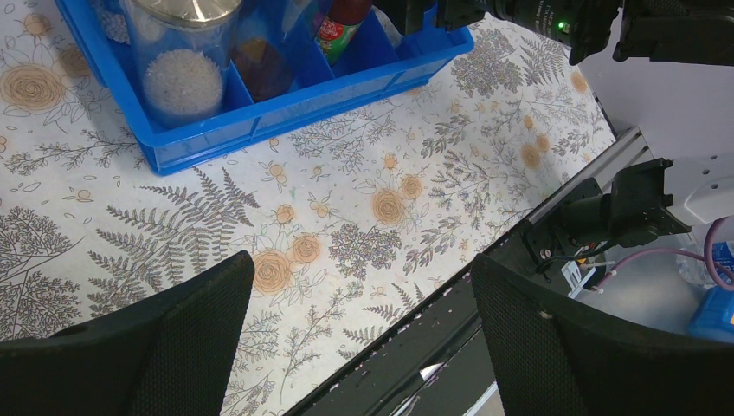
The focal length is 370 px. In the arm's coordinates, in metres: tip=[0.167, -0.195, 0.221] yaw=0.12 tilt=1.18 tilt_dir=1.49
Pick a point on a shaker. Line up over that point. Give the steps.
Shaker: at (179, 29)
Going straight down, the gripper lands at: (263, 287)
Offset right in the picture ≈ -0.083 m
Offset up in the picture ≈ 0.131 m
Picture right, in the arm's axes = (cos(yaw), sin(yaw)) = (cos(0.12), sin(0.12)) = (0.993, 0.120)
Picture up, in the arm's axes = (-sin(yaw), cos(yaw)) = (-0.120, 0.993)
Move = offset right * picture right + offset up * picture up = -0.083 * (0.993, 0.120) + 0.131 * (-0.120, 0.993) = (-0.098, 0.120) m
Goal = tip + move = (0.167, -0.195) + (-0.098, 0.120) = (0.069, -0.075) m
Length of the move = sqrt((-0.098)^2 + 0.120^2) = 0.155 m
Lined up before moving (within 0.02 m)? 0.155 >= 0.02, so no
